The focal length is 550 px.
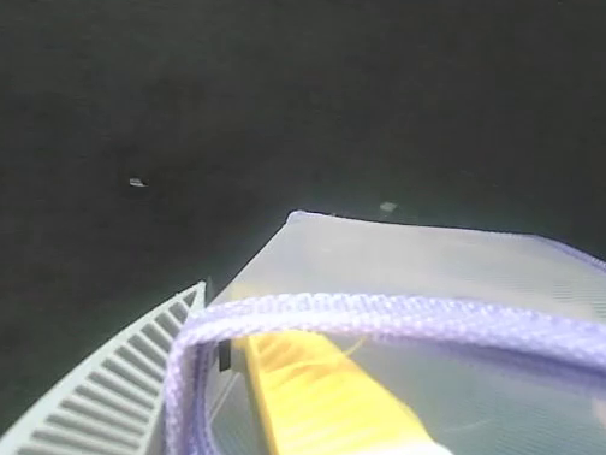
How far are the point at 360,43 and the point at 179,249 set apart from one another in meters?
0.157

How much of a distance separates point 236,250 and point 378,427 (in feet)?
0.693

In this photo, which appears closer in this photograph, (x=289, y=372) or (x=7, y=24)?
(x=289, y=372)

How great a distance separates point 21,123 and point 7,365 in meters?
0.123

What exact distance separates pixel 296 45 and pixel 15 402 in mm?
240

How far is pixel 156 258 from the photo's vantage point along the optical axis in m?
0.284

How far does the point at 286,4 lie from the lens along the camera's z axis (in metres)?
0.309

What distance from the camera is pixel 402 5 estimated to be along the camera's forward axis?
318mm

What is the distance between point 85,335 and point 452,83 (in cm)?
24.7

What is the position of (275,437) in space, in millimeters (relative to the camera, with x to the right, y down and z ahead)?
(-4, 33, 86)

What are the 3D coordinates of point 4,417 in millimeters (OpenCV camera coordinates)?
(-147, 93, 263)

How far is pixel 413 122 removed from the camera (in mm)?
323

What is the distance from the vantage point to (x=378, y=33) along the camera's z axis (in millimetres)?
319

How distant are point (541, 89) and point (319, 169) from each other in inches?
5.62

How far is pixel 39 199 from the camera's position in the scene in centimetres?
27.4

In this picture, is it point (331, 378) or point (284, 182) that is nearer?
point (331, 378)

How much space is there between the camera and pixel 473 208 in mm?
326

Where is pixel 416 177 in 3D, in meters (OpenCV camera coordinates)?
(0.066, -0.029, 0.321)

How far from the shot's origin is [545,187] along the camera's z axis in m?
0.335

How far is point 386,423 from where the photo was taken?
0.089 metres
